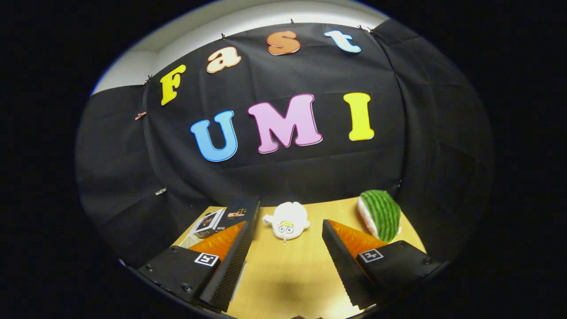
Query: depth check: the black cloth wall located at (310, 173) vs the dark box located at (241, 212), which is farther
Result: black cloth wall
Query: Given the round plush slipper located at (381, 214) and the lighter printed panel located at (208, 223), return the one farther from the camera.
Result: lighter printed panel
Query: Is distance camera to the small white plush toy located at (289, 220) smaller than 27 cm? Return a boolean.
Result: false
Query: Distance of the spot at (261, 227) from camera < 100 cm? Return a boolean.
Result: true
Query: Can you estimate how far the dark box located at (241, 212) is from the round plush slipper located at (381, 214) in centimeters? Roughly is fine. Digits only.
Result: 57
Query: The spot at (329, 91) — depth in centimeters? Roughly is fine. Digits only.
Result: 66
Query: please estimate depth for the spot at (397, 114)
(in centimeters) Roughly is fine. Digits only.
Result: 67
